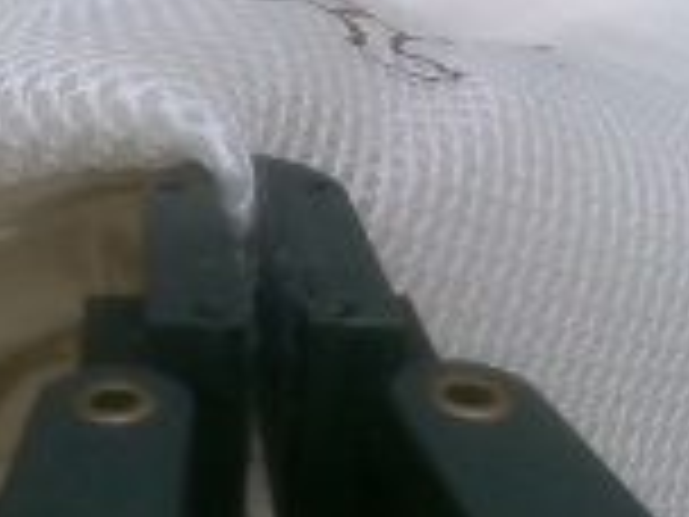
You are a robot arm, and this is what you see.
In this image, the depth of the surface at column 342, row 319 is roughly 3.0 in.
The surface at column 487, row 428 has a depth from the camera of 2.8 in.
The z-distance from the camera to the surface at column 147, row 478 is 2.4 in.
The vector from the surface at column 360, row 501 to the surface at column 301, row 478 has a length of 0.2 in.
